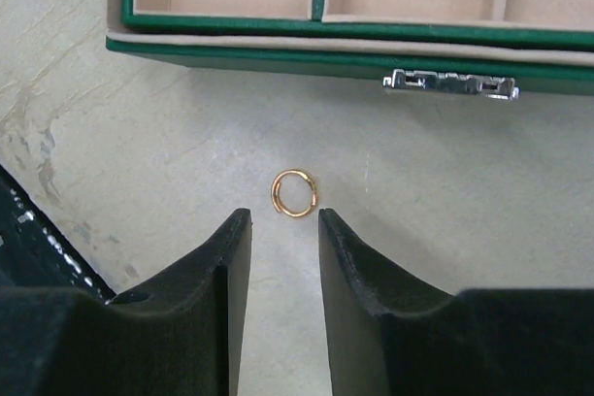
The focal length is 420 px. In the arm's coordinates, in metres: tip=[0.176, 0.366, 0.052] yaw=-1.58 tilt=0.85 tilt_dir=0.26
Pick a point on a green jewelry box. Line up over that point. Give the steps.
Green jewelry box: pixel (553, 12)
Going straight down, the gripper lands at: (313, 199)
Gap right in the picture: about 0.081 m
Gap up in the picture: about 0.063 m
Picture right, in the arm's axes = (cos(yaw), sin(yaw)) = (cos(-1.58), sin(-1.58)) = (-0.009, -1.000)
Picture up, in the arm's axes = (-sin(yaw), cos(yaw)) = (1.000, -0.009)
Move = gap right * picture right + gap up * picture up = 0.081 * (-0.009, -1.000) + 0.063 * (1.000, -0.009) = (0.062, -0.082) m
New position = tip + move = (0.176, 0.366) + (0.062, -0.082) = (0.238, 0.284) m
Length of the move = sqrt(0.062^2 + (-0.082)^2) = 0.103 m
Lined up before the move (within 0.02 m)? 0.103 >= 0.02, so no
